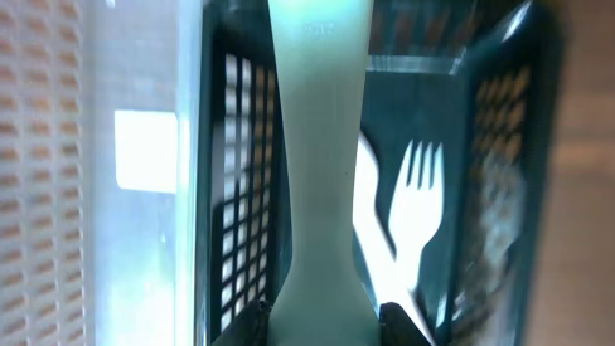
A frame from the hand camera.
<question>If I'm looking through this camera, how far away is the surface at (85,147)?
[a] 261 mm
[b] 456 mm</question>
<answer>[a] 261 mm</answer>
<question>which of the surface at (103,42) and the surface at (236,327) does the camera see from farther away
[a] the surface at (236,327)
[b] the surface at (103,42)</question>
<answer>[b] the surface at (103,42)</answer>
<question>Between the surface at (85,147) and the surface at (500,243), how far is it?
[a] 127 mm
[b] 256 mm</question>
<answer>[b] 256 mm</answer>
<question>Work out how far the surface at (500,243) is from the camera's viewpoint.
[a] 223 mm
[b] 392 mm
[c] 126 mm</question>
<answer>[a] 223 mm</answer>
